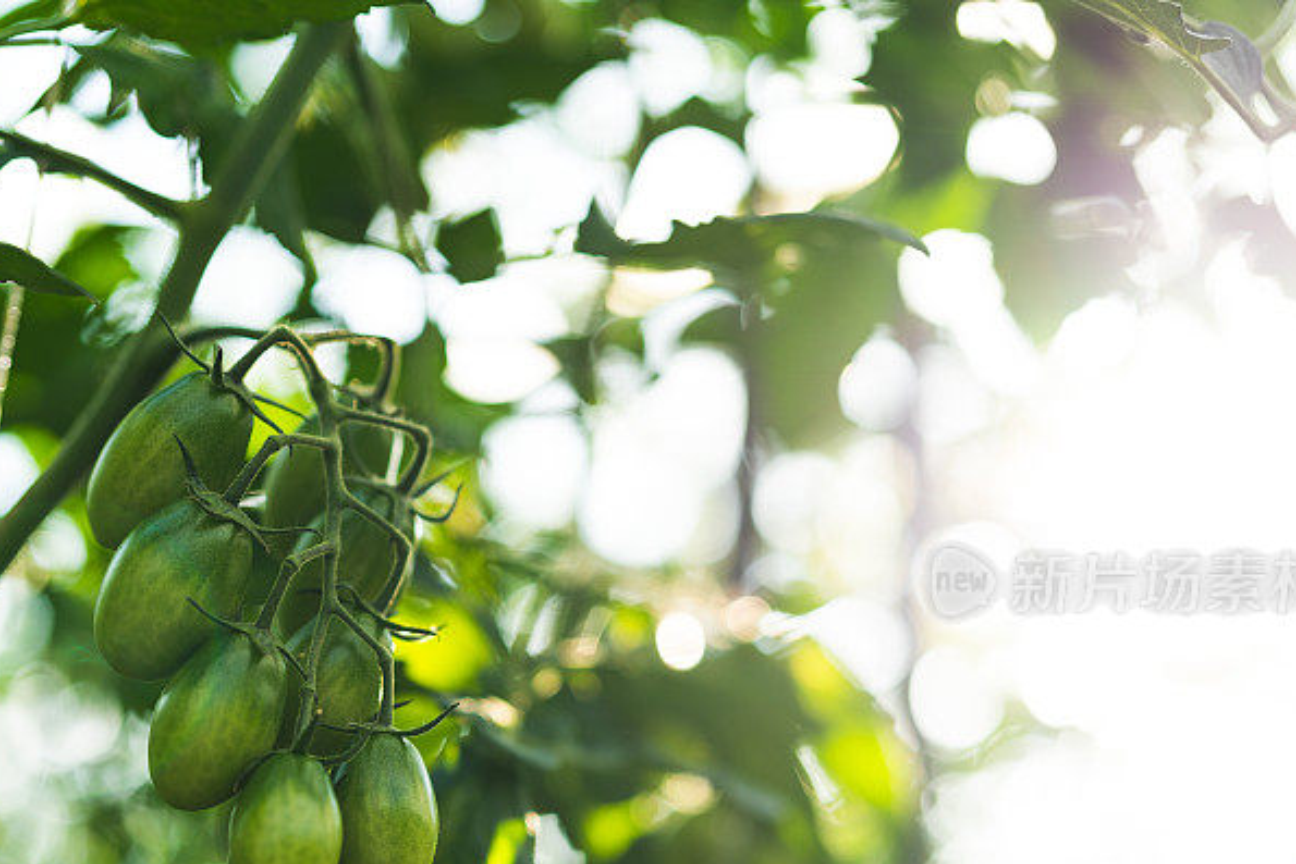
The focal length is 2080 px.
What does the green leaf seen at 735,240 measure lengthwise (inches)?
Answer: 3.4 inches
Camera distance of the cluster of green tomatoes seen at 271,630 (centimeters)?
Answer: 42.7 centimeters
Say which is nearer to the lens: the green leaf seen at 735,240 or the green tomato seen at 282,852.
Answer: the green tomato
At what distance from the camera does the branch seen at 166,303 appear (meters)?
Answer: 0.474 meters
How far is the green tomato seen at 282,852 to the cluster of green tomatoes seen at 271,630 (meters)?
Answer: 0.048 meters
